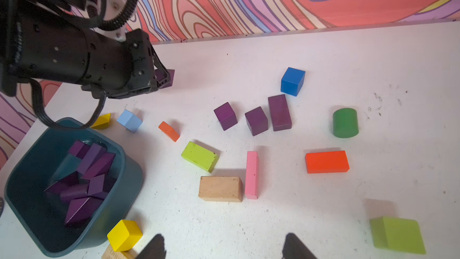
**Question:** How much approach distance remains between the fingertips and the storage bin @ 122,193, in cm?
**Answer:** 15 cm

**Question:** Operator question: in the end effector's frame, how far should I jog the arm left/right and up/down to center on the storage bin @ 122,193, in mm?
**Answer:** left 158 mm and down 100 mm

